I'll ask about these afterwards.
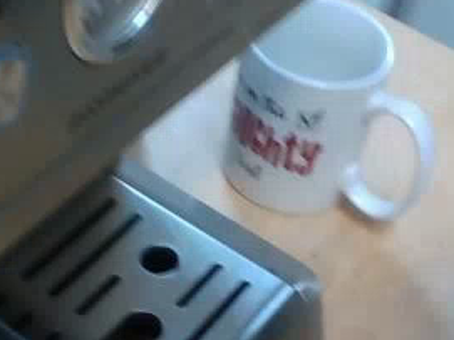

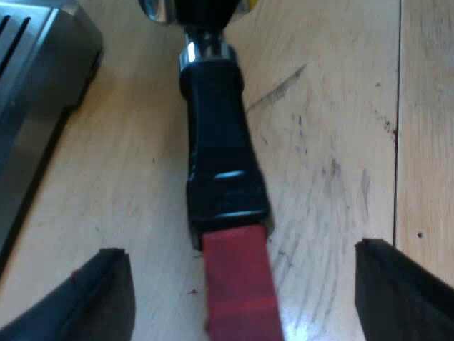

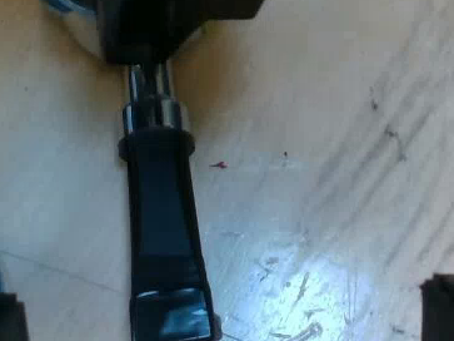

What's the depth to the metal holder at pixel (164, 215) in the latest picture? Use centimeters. 24 centimetres.
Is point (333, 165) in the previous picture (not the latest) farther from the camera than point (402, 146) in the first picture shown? No.
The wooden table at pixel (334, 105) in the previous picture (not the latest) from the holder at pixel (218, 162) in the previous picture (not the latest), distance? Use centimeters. 22 centimetres.
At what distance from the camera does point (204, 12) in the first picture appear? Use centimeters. 27 centimetres.
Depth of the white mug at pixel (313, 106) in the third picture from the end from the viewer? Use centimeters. 53 centimetres.
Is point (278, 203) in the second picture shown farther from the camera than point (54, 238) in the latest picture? Yes.
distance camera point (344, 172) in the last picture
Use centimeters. 27 centimetres.
